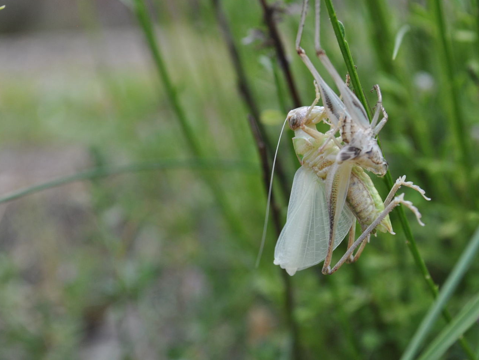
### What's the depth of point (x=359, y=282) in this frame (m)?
0.182 meters

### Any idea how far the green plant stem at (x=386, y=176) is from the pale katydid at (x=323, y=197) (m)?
0.018 meters

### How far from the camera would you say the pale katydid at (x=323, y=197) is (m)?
0.139 meters

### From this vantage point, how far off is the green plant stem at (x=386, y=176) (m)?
0.125 meters

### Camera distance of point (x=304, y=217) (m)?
0.137 meters

